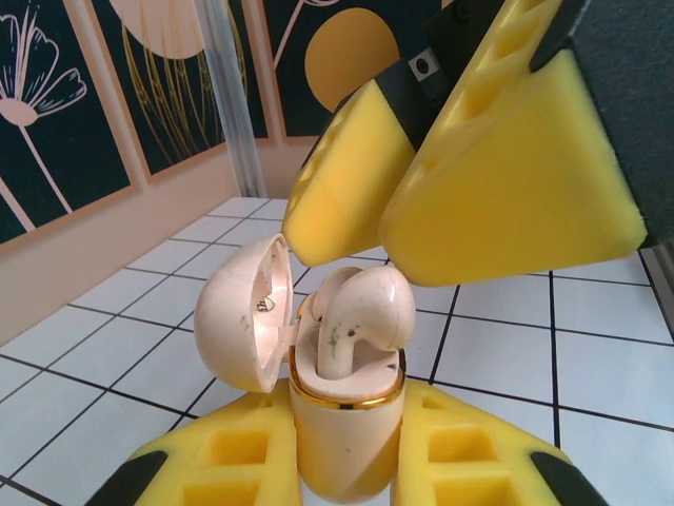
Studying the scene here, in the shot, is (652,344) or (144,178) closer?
(652,344)

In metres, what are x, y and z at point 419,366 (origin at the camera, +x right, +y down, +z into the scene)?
(0.079, 0.104, 0.390)

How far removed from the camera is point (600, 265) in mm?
496

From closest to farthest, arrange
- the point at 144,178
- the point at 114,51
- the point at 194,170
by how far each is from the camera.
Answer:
the point at 114,51
the point at 144,178
the point at 194,170

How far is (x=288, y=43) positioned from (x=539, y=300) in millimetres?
604

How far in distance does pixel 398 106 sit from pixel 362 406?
0.342 ft

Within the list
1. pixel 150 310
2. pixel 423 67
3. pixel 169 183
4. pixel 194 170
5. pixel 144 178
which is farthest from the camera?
pixel 194 170

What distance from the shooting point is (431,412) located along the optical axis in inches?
2.92

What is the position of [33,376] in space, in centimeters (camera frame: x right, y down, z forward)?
(-32.6, 13.1, 44.5)

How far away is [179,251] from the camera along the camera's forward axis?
2.225 feet

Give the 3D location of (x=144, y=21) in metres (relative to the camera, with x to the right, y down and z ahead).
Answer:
(-0.299, -0.367, 0.647)

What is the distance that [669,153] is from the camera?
0.210 ft

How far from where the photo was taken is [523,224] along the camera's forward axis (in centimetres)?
6.6

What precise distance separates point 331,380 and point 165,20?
790mm

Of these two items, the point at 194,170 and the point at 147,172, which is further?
the point at 194,170

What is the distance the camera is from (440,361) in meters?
0.392

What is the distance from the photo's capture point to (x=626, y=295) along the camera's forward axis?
441 millimetres

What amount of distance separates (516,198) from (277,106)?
0.812 meters

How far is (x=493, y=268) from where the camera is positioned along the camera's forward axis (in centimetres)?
7.1

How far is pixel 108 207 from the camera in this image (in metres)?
0.619

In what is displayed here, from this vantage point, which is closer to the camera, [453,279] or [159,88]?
[453,279]

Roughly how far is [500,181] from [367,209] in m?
0.072
